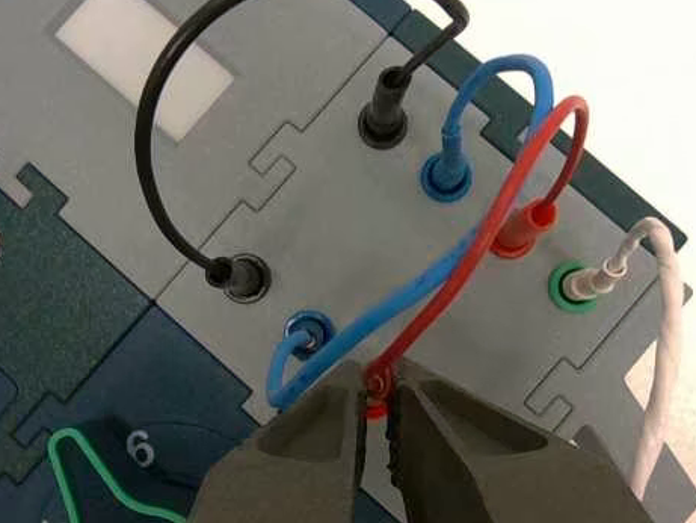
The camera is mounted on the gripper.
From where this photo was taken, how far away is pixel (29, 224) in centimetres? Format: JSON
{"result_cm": 17.8}
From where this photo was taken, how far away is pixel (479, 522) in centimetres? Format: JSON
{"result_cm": 7.8}
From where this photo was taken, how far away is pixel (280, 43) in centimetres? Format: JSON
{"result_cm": 18.1}
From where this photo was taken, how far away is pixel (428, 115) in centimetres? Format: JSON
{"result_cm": 17.8}
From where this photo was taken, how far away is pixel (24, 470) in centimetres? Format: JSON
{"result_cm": 17.3}
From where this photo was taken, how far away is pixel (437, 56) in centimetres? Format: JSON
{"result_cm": 17.9}
